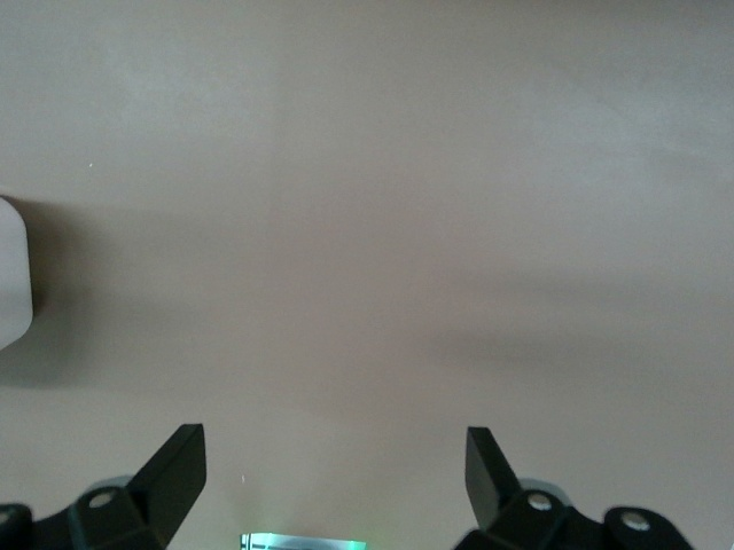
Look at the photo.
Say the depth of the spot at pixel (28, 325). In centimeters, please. 57.5 centimeters.
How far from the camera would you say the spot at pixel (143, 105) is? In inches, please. 20.7 inches.
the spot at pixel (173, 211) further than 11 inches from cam Yes.
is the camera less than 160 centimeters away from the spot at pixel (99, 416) Yes.
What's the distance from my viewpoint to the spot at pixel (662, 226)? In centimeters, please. 56.3 centimeters.
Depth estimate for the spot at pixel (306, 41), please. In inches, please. 20.0 inches.
